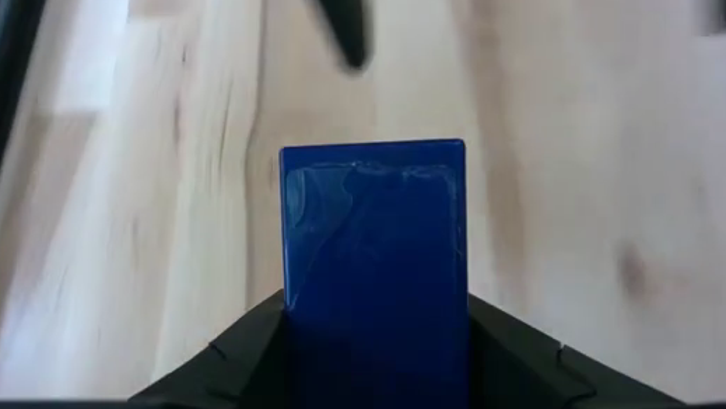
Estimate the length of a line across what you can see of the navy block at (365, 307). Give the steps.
Actual span: about 3.3 cm
Edge pixels: (284, 310), (466, 305)
Span in pixels = sqrt((466 - 284)^2 + (310 - 305)^2) = 182 px
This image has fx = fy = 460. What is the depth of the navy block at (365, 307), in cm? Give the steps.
Depth = focal length * actual span / span in pixels = 460 * 3.3 / 182 = 8.3 cm
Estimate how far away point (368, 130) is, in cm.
19.5
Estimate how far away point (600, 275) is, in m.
0.163
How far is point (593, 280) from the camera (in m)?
0.163
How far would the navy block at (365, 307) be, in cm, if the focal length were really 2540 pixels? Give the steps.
Depth = focal length * actual span / span in pixels = 2540 * 3.3 / 182 = 46.1 cm
